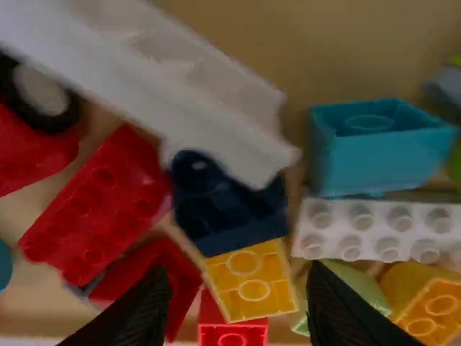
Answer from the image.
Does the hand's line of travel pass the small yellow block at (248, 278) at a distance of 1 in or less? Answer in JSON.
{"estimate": true}

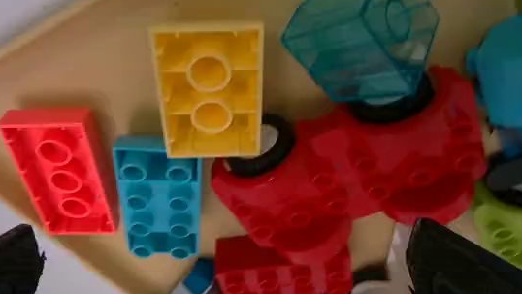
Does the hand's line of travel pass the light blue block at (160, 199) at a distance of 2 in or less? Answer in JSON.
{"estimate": true}

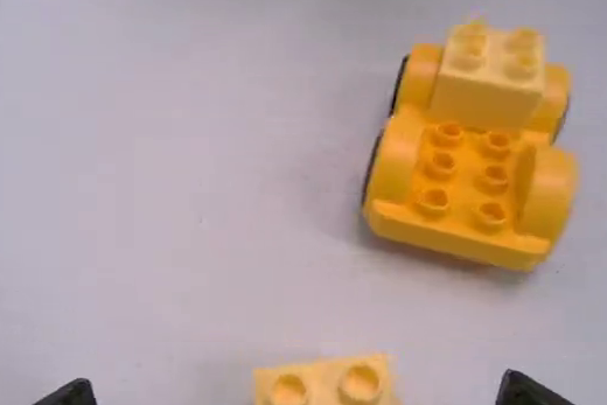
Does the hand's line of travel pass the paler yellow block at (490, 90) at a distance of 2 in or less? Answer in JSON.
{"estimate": false}

